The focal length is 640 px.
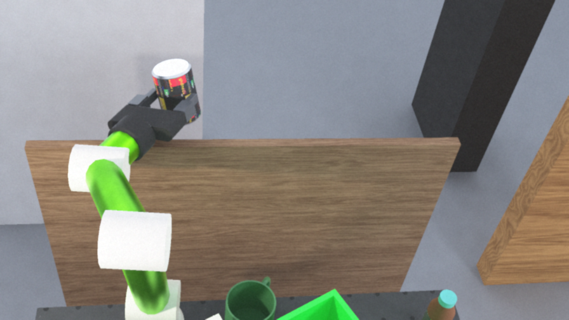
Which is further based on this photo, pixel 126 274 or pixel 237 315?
pixel 237 315

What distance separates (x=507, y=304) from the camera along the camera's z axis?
2375 millimetres

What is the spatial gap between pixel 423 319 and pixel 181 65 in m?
0.651

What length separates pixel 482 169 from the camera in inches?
112.54

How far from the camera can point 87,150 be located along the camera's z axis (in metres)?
1.027

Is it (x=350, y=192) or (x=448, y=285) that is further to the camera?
(x=448, y=285)

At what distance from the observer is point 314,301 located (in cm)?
99.2

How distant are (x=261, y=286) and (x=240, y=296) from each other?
52 millimetres

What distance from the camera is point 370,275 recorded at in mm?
1573

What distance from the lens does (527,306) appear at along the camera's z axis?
2378 millimetres

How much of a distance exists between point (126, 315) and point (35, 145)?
349mm

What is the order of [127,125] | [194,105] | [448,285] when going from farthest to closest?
[448,285]
[194,105]
[127,125]

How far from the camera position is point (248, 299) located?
119.8 cm

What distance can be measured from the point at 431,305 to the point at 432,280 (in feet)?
4.300

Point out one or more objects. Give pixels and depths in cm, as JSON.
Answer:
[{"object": "bottle", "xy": [441, 306], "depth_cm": 113.2}, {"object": "can", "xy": [174, 84], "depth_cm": 118.1}, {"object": "mug", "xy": [251, 301], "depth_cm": 120.3}]

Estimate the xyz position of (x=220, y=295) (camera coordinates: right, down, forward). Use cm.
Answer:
(-15.7, 32.9, 156.3)

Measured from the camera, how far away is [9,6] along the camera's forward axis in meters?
1.748

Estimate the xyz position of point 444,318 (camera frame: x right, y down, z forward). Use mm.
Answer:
(283, 280, 1138)
